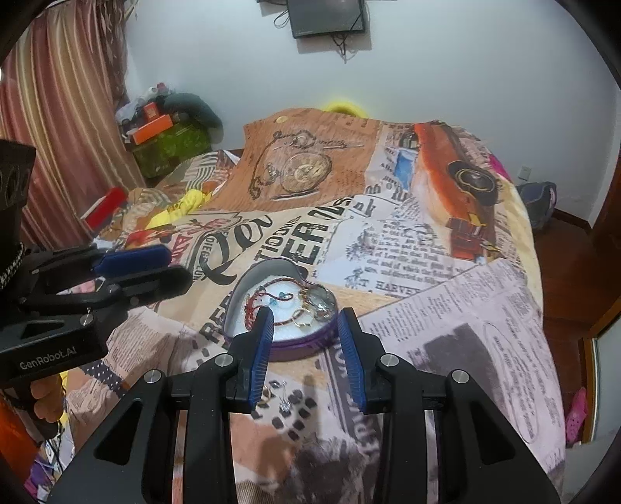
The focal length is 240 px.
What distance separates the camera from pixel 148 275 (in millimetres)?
109

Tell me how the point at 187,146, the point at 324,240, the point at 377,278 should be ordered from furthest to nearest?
1. the point at 187,146
2. the point at 324,240
3. the point at 377,278

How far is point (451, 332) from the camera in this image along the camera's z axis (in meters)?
0.18

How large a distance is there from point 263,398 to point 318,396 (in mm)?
45

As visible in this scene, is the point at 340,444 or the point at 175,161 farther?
the point at 175,161

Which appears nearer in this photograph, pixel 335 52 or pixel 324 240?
pixel 324 240

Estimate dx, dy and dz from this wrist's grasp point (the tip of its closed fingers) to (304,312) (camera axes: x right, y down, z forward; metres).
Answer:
(0.001, 0.013, 0.079)

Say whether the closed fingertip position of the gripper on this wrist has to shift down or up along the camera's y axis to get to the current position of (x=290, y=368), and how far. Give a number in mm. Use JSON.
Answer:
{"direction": "down", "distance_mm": 60}

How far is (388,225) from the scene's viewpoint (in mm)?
295

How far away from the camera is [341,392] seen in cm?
16.5

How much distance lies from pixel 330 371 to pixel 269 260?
0.410 ft

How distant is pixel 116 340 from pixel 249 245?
235 millimetres

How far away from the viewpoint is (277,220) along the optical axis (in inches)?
15.02

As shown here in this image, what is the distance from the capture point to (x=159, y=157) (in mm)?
1313

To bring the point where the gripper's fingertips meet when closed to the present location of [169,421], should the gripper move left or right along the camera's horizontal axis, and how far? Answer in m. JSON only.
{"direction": "left", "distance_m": 0.042}

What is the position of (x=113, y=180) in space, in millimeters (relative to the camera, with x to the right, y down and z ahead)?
(-1426, -572, 1327)

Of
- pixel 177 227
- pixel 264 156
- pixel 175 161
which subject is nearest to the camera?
pixel 177 227

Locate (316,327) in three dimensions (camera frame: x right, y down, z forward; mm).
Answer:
(12, 58, 191)

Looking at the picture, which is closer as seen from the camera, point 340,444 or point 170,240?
point 340,444

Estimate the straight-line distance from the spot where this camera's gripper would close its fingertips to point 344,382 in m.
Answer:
0.08

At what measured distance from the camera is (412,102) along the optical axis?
1.01m

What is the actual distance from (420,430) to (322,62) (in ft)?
4.87

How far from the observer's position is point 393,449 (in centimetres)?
4.2

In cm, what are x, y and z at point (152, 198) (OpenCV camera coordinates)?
(-64.0, -24.6, 86.2)

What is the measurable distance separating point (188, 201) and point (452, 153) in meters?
0.75

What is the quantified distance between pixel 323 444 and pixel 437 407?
0.382ft

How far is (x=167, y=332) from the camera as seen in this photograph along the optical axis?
0.22 meters
